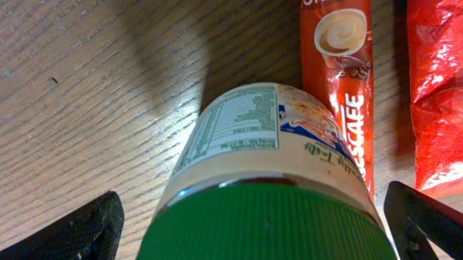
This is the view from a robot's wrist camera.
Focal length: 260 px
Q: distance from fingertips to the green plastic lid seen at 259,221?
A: Approximately 4.4 centimeters.
